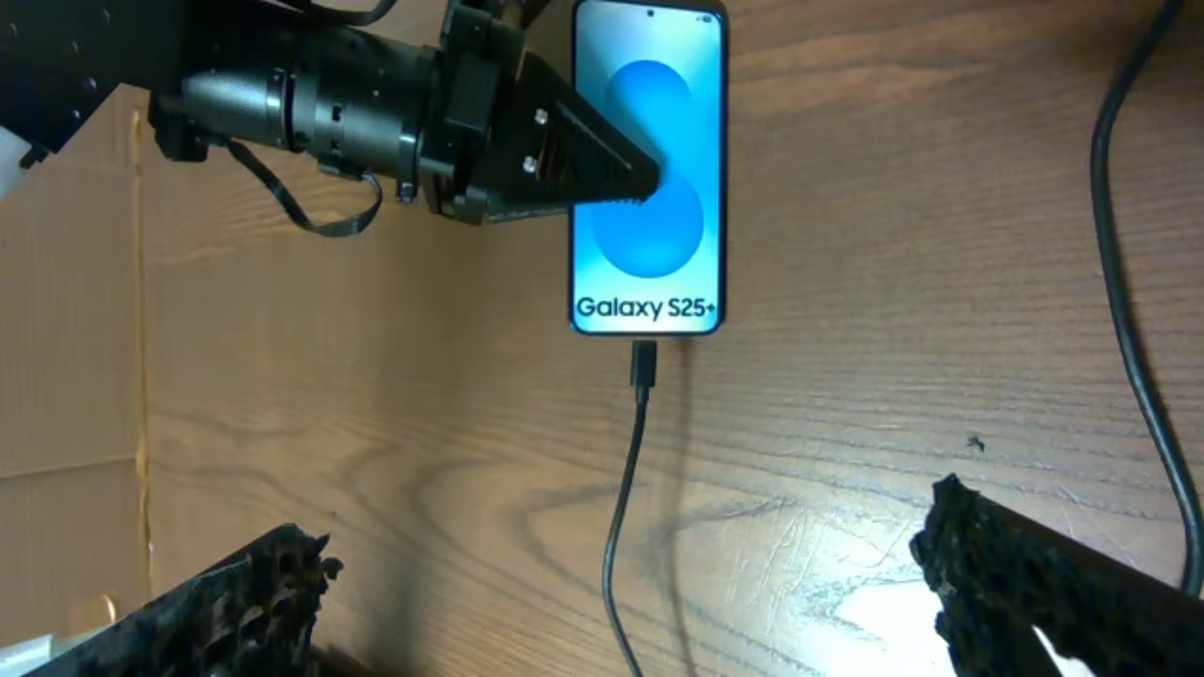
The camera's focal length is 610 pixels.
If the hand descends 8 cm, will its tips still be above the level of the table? Yes.
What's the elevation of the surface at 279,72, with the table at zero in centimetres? About 16.7 cm.
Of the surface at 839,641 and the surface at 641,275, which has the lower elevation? The surface at 839,641.
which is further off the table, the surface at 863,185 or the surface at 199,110 The surface at 199,110.
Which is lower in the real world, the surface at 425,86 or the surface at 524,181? The surface at 524,181.
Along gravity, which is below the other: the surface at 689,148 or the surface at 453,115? The surface at 689,148.
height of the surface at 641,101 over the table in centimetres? About 3.1 cm.
